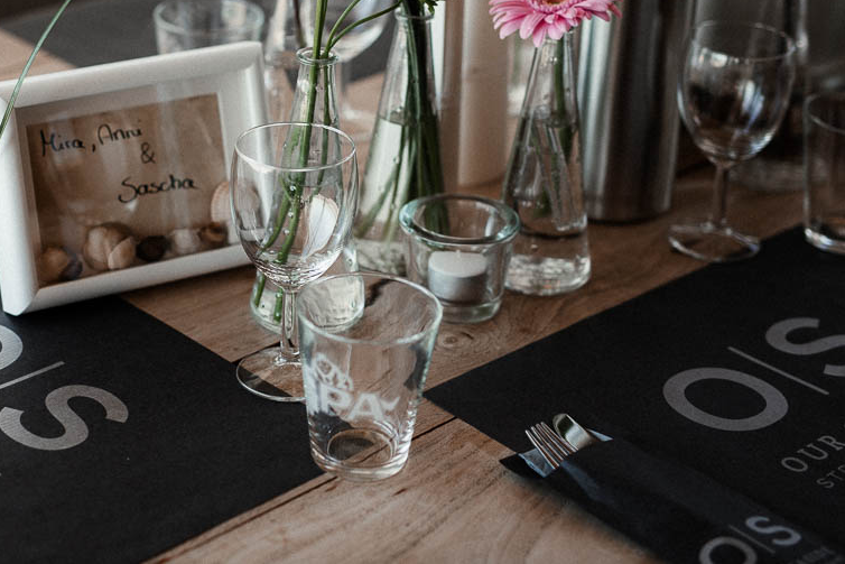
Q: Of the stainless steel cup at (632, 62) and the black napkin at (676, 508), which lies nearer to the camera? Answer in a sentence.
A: I'd say the black napkin.
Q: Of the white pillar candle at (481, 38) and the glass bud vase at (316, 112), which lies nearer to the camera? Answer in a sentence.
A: I'd say the glass bud vase.
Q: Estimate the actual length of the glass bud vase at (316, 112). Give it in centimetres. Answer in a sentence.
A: It measures roughly 15 cm.
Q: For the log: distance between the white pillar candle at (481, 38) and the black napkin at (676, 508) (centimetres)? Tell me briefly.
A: Roughly 40 cm.
